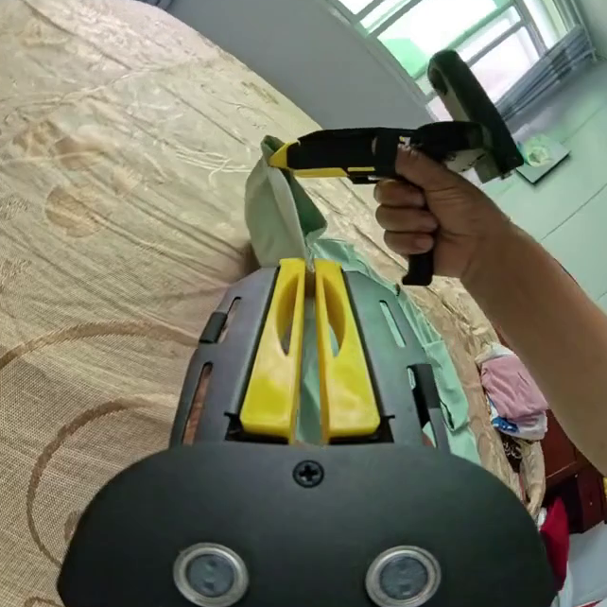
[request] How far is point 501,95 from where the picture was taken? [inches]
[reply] About 57.0in from the camera.
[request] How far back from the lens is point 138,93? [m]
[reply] Close to 0.312m.
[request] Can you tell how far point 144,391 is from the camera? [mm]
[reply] Point 144,391 sits about 181mm away.
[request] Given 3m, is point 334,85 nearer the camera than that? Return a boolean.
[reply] True
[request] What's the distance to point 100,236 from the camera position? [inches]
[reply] 8.0in, roughly.
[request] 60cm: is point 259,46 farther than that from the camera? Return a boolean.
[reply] True
